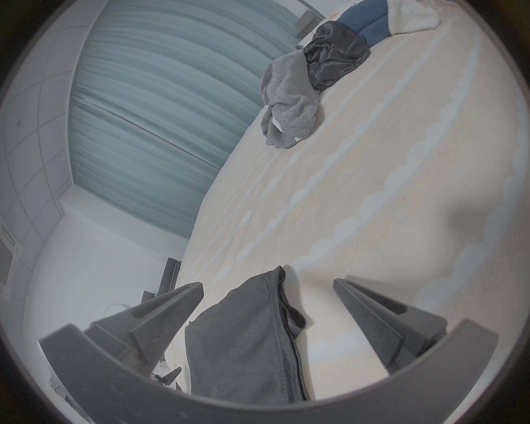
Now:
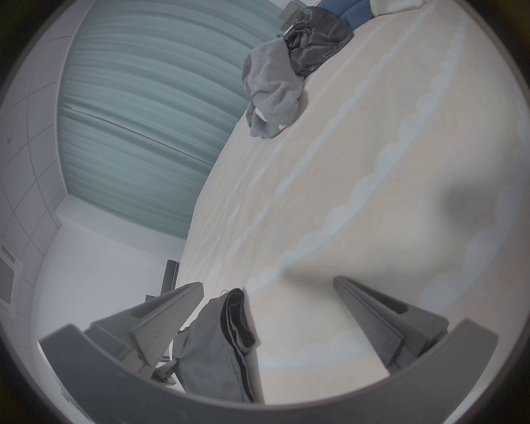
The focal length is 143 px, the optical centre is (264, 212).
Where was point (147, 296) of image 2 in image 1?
[145, 292]
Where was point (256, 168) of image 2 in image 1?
[270, 176]
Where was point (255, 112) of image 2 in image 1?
[272, 121]
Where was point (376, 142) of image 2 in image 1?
[387, 165]
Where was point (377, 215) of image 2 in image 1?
[384, 229]
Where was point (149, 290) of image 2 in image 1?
[147, 288]
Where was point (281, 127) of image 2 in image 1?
[297, 139]
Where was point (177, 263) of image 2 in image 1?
[178, 262]
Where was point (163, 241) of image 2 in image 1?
[165, 239]
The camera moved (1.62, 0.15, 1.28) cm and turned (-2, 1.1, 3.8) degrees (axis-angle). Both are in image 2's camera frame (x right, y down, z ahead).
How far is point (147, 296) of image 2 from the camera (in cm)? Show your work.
Same point in image 1: (145, 292)
Lens distortion: too large to triangulate
Depth by eye ≈ 151.1 cm
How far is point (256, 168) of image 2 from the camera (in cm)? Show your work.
Same point in image 1: (270, 176)
Lens distortion: small
With the camera's turn undone = (270, 176) rotated by (2, -1.1, -3.8) degrees = (265, 170)
Disparity in x = 265 - 256 = 9 px, too small to triangulate
Depth by eye ≈ 25.6 cm
